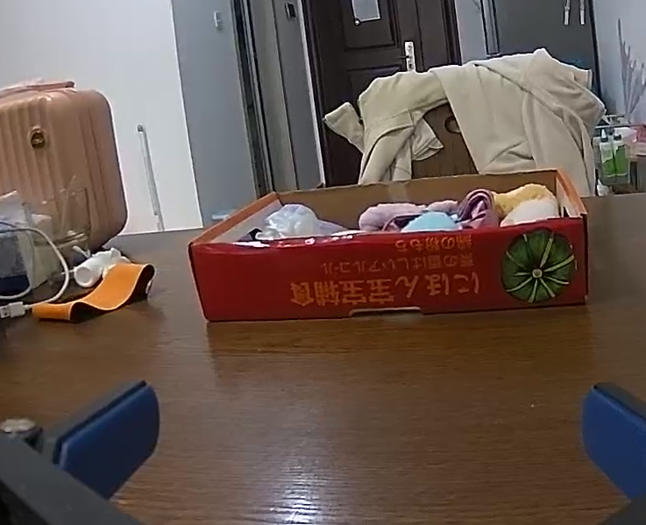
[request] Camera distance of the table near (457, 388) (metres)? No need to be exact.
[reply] Around 0.39 metres.
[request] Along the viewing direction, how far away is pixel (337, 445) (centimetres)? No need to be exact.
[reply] It's about 35 centimetres away.
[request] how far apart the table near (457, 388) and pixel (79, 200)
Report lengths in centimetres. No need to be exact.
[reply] About 61 centimetres apart.
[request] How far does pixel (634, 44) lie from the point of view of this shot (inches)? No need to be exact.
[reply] Maybe 83 inches.
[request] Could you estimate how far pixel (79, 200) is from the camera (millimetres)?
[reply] Roughly 821 millimetres.
